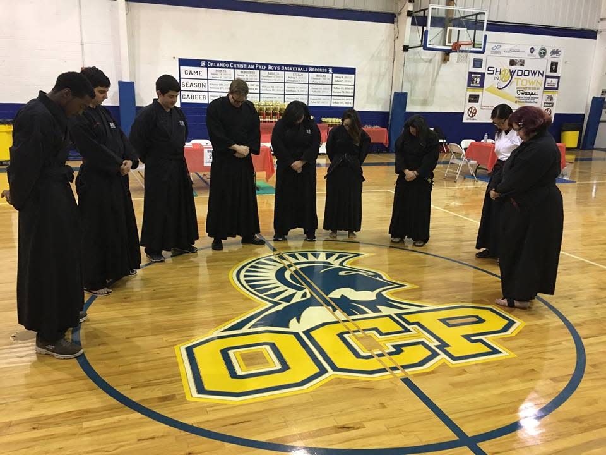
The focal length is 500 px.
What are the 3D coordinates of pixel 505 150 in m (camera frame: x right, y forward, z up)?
(1.95, 4.80, 0.74)

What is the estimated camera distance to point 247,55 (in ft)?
39.7

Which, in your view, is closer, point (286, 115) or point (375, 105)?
point (286, 115)

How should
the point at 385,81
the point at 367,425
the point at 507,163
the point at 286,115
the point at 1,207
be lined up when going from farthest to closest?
the point at 385,81 → the point at 1,207 → the point at 286,115 → the point at 507,163 → the point at 367,425

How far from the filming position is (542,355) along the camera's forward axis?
126 inches

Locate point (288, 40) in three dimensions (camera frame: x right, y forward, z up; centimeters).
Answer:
(-35, 1238, 462)

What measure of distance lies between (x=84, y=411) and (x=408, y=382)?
5.70 feet

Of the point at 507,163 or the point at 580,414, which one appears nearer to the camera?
the point at 580,414

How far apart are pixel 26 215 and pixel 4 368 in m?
0.90

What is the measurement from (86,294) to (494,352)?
120 inches

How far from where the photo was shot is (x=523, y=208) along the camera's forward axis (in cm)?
372

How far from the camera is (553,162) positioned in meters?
3.59

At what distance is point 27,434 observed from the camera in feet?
7.65

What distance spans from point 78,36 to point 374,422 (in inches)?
431

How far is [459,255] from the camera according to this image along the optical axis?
17.2ft

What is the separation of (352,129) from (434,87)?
381 inches

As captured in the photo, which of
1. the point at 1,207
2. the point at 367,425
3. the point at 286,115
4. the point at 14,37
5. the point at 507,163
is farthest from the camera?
the point at 14,37

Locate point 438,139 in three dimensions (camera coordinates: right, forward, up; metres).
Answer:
(1.42, 5.23, 0.92)

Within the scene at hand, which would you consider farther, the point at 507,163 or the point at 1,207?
the point at 1,207

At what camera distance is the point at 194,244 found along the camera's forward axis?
5273 mm

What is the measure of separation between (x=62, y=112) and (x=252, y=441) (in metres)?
2.06

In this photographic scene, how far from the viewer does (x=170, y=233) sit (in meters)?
4.73

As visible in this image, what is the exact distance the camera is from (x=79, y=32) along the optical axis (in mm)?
10719
